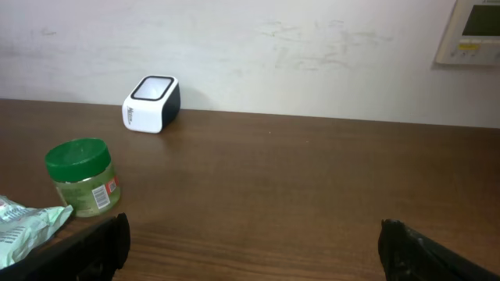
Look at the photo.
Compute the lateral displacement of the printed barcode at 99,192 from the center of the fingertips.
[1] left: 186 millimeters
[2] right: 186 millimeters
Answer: 1
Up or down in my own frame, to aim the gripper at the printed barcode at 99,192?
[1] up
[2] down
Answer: 2
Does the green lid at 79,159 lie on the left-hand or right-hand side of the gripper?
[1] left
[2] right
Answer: 1
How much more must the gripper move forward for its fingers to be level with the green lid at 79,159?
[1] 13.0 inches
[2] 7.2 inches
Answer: 2
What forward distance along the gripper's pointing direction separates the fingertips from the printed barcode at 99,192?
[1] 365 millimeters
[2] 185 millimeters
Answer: 2
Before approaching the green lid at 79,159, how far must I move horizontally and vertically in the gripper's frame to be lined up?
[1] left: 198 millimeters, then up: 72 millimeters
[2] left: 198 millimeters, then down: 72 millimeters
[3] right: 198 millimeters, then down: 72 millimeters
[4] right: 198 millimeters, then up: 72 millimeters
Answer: 2
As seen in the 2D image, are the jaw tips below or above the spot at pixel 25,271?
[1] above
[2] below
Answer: 1
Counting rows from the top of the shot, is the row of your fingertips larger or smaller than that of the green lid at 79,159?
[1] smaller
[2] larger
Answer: 2
